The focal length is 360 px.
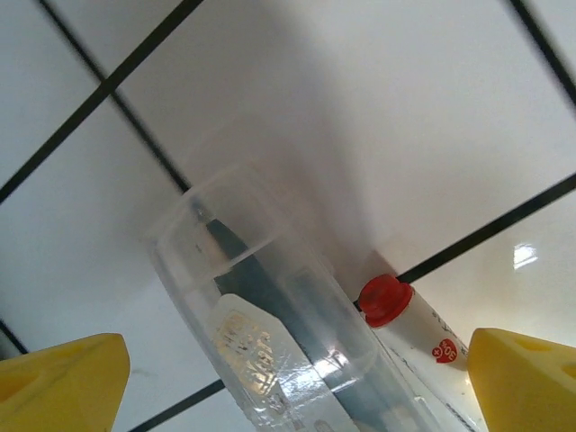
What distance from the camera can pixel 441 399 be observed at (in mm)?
105

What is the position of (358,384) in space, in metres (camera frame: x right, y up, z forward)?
(0.020, -0.046, 0.100)

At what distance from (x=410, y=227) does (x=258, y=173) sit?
0.047 m

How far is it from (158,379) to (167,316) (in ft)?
0.089

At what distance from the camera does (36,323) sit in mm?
136

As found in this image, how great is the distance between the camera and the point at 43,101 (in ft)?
0.372

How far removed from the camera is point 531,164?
93mm

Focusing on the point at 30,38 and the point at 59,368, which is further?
the point at 30,38

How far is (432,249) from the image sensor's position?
4.03 inches

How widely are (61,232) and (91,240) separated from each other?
0.012 m

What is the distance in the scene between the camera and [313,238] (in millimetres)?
108

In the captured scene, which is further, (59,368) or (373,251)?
(373,251)

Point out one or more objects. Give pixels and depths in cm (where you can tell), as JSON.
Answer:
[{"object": "clear plastic tube", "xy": [261, 342]}, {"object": "red-capped white stick", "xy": [409, 319], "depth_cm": 10.0}]

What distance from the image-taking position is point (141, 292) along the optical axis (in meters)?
0.124

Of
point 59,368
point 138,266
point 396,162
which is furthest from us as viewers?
point 138,266

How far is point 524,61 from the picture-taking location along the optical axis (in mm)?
88

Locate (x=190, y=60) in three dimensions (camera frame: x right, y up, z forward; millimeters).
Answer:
(-28, 46, 102)

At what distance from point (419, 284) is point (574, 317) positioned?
0.043 metres
